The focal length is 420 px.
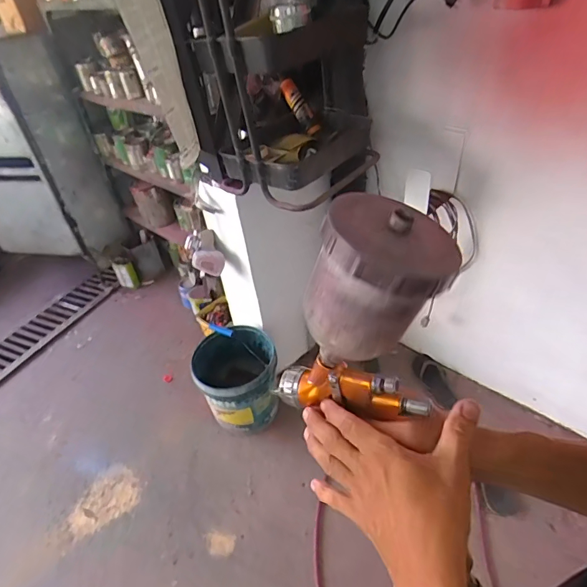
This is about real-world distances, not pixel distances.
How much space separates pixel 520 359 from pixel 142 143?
1889mm

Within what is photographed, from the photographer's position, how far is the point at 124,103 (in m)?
1.76

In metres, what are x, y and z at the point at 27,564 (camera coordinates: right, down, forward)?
(-0.889, 0.903, 1.413)

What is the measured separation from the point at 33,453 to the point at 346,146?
1702 mm

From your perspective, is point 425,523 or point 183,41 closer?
point 425,523

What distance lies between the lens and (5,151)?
2158 mm

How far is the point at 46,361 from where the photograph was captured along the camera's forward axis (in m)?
2.16

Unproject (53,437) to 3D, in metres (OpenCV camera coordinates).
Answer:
(-1.005, 0.601, 1.772)

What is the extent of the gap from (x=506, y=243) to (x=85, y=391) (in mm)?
1828

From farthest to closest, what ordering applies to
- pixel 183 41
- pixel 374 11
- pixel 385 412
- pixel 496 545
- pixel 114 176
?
pixel 114 176 → pixel 374 11 → pixel 496 545 → pixel 183 41 → pixel 385 412

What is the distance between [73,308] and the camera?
8.023 feet

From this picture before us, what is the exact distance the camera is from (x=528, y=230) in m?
1.24

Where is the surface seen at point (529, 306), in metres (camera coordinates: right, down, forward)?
(0.765, 0.041, 1.373)

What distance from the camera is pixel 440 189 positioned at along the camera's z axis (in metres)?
1.45

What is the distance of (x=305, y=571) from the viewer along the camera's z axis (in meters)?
1.35

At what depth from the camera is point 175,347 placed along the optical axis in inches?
81.77

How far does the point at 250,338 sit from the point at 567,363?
1124mm

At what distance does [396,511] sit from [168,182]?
1.77 meters

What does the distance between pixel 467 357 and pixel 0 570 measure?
1.81m

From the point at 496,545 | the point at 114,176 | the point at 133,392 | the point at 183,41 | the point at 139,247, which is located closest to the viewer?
the point at 183,41

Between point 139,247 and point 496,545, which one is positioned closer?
point 496,545

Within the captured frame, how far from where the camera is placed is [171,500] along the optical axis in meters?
1.51

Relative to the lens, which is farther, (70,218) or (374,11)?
(70,218)
